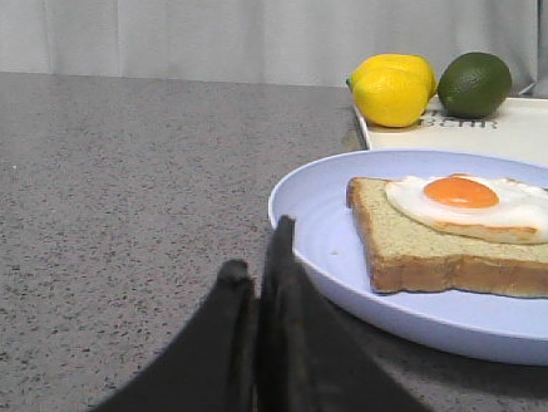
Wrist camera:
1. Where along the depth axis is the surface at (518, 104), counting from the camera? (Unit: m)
The surface at (518, 104) sits about 0.686 metres away.
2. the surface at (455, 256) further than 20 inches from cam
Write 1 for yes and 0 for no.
0
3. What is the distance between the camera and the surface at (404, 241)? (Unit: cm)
That's 32.0 centimetres.
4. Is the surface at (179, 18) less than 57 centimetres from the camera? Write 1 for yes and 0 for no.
0
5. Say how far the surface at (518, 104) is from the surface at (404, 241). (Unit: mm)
It comes to 440 millimetres.
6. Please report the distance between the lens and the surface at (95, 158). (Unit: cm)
About 49.6 centimetres.
